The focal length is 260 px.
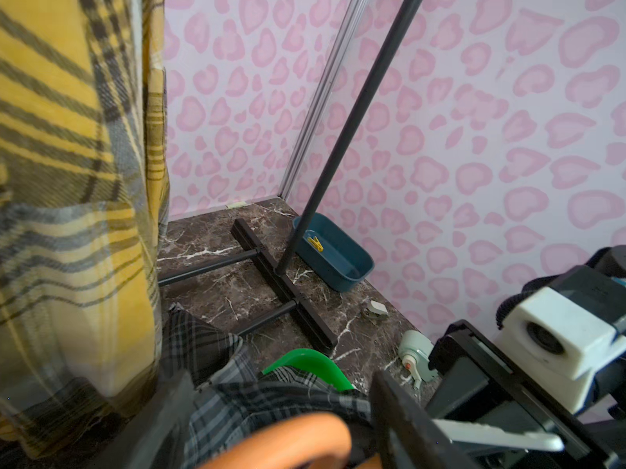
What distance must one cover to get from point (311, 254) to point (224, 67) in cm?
46.4

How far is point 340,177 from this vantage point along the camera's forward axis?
86.3 cm

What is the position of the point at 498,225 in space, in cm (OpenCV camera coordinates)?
(41.2, -1.9, 65.2)

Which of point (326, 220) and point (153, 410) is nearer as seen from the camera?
point (153, 410)

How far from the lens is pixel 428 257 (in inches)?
29.96

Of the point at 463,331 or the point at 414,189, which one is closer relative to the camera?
the point at 463,331

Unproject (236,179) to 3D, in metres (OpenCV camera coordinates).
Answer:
(-0.237, -0.156, 0.779)

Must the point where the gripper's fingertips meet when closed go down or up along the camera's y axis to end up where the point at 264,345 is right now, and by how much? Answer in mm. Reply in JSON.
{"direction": "down", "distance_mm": 154}

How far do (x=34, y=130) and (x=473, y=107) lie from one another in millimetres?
742

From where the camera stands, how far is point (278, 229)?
0.801 metres

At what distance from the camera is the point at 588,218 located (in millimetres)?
568

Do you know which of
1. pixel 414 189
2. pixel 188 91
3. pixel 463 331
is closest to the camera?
pixel 463 331

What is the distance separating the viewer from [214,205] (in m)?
0.762

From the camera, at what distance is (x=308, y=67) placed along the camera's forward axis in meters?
0.723

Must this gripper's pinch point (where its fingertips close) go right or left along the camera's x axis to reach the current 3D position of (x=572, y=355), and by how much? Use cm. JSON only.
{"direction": "right", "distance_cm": 14.1}

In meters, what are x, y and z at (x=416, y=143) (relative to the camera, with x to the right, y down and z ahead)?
(0.258, -0.218, 0.708)

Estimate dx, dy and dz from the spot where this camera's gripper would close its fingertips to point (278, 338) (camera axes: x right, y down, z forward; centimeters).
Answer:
(-6.2, 15.0, 44.1)

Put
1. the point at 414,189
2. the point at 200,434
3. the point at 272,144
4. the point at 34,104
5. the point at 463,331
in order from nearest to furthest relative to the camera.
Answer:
1. the point at 34,104
2. the point at 200,434
3. the point at 463,331
4. the point at 414,189
5. the point at 272,144

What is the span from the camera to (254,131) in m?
0.718

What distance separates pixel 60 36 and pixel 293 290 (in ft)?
1.859

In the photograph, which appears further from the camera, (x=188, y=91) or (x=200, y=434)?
(x=188, y=91)

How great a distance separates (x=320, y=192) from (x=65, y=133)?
44.1 cm

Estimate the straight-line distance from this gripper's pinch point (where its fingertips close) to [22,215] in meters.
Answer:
0.094

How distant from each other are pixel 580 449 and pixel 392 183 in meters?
0.646

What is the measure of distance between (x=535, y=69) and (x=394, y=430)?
711mm

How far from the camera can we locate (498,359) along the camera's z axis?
214 millimetres

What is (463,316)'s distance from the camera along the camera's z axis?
744mm
